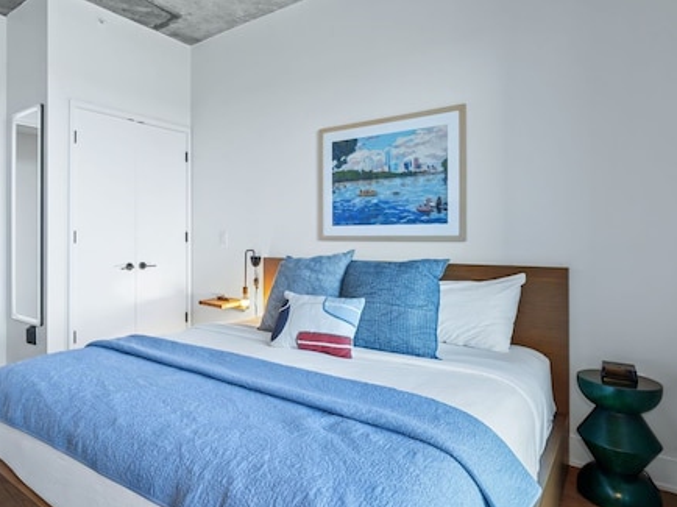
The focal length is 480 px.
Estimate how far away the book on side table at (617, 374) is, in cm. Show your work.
Edge pixels: (600, 372), (638, 376)
Physical size ≈ 16.3 cm
Size in pixels = √((638 - 600)² + (376 - 372)²) = 38 px
Depth = focal length × physical size / size in pixels = 480 × 16.3 / 38 = 205.9 cm
